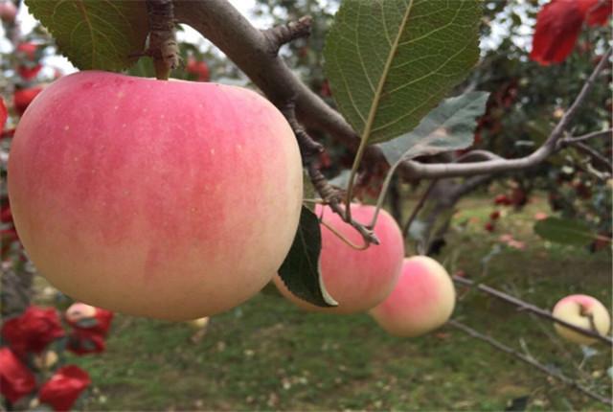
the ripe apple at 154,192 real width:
85mm
